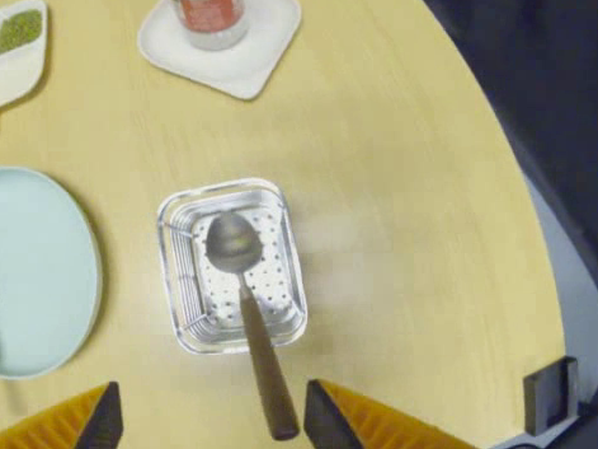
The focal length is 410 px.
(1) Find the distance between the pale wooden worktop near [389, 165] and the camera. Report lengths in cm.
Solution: I'd estimate 32.9 centimeters.
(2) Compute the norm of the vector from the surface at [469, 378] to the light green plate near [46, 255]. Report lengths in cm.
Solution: It's about 37.4 centimeters.
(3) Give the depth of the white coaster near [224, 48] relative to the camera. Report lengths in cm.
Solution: I'd estimate 33.4 centimeters.
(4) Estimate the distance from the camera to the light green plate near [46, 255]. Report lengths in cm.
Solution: The depth is 29.9 centimeters.
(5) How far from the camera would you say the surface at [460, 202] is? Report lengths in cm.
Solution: That's 32.3 centimeters.
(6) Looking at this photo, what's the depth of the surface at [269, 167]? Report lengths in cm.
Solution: Roughly 32.5 centimeters from the viewpoint.
